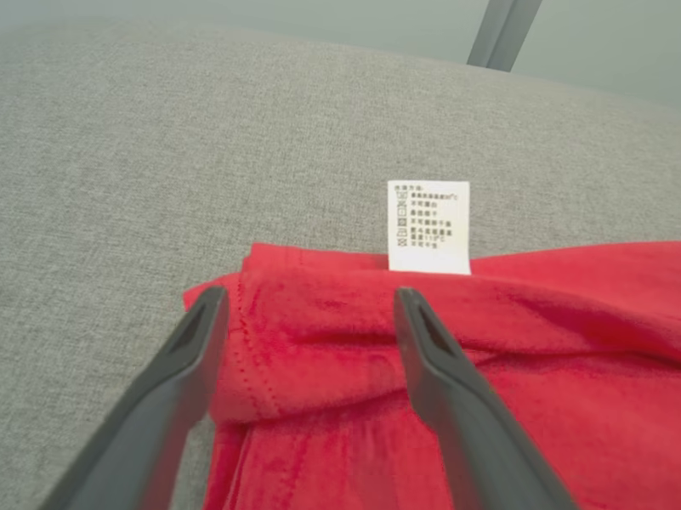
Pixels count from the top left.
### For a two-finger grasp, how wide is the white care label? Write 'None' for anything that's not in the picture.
Around 26 mm

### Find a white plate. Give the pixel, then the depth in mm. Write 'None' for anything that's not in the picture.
None

